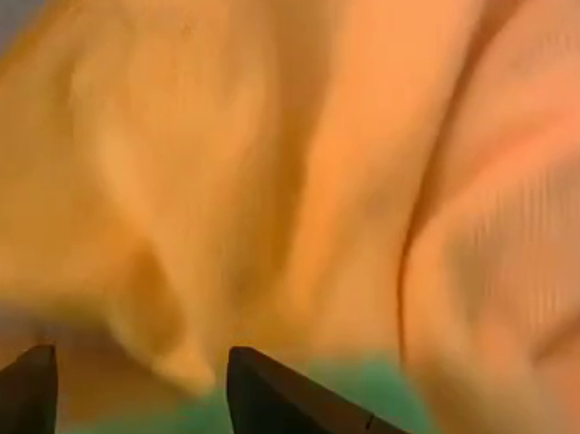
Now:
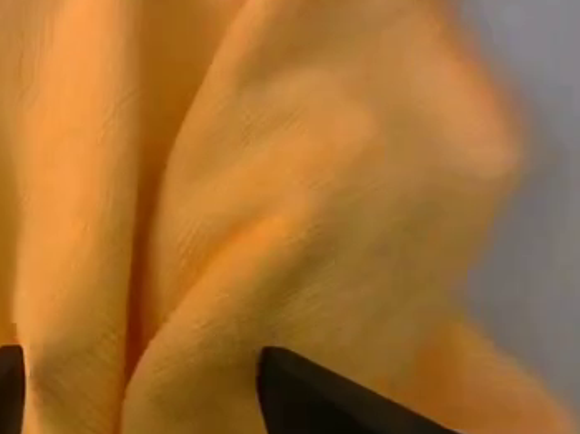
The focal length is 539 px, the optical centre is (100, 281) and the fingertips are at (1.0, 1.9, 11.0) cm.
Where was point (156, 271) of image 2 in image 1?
[453, 152]
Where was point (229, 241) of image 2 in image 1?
[525, 140]
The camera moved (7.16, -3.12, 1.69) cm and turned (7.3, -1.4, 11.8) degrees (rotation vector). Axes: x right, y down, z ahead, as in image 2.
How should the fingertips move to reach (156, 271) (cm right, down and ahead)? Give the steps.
Same point in image 1: (453, 152)
Lens distortion: small
Without the rotation = (453, 152) rotated by (-7.3, 1.4, -11.8) degrees = (434, 152)
Shift in x = 434 - 156 = 278 px
Pixels from centre = 434 - 100 = 334 px
Depth = (focal length · move right - pixels from centre · move ahead) / shift = (539 · 7.16 - 334 · 1.69) / 278 = (3859.24 - 564.46) / 278 = 3294.78 / 278 = 11.9 cm
Right of the camera = (x - centre x) · depth / focal length = (156 - 100) · 11.9 / 539 = 1.2 cm
Down from the camera = (y - centre y) · depth / focal length = (271 - 281) · 11.9 / 539 = -0.2 cm
Offset = (right, down, depth) - fingertips = (1.2, -0.2, 11.9) - (1.0, 1.9, 11.0) = (0.2, -2.1, 0.9) cm
Between the fingers? no
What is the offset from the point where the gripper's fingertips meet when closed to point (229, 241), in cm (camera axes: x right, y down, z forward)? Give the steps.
Same point in image 1: (525, 140)
Lens distortion: small
Without the rotation = (525, 140) rotated by (-7.3, 1.4, -11.8) degrees = (501, 126)
Shift in x = 501 - 229 = 272 px
Pixels from centre = 501 - 100 = 401 px
Depth = (focal length · move right - pixels from centre · move ahead) / shift = (539 · 7.16 - 401 · 1.69) / 272 = (3859.24 - 677.69) / 272 = 3181.55 / 272 = 11.7 cm
Right of the camera = (x - centre x) · depth / focal length = (229 - 100) · 11.7 / 539 = 2.8 cm
Down from the camera = (y - centre y) · depth / focal length = (241 - 281) · 11.7 / 539 = -0.9 cm
Offset = (right, down, depth) - fingertips = (2.8, -0.9, 11.7) - (1.0, 1.9, 11.0) = (1.8, -2.8, 0.7) cm
Between the fingers? no
